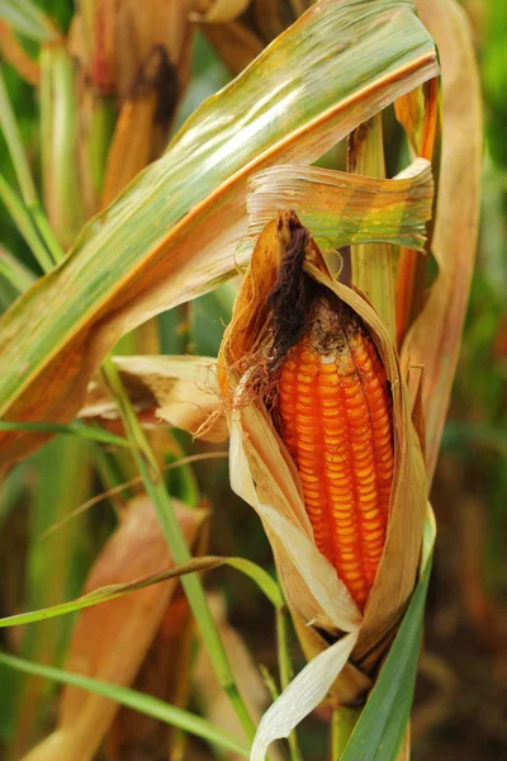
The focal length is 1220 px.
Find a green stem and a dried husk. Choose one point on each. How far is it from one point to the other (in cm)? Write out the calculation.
Green stem: pixel (175, 542), depth ≈ 71.0 cm
Dried husk: pixel (287, 501), depth ≈ 59.8 cm
Offset in the image plane ≈ 7.1 cm
Depth offset = 71.0 - 59.8 = 11.2 cm
Distance = sqrt(offset in the image plane^2 + depth offset^2) = sqrt(7.1^2 + 11.2^2) = 13.3 cm
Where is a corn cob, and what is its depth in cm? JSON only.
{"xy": [340, 440], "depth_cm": 57.4}
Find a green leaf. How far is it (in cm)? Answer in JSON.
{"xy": [346, 204], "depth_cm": 58.3}
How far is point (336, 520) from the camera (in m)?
0.608
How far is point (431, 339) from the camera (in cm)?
72.0
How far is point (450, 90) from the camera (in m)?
0.762
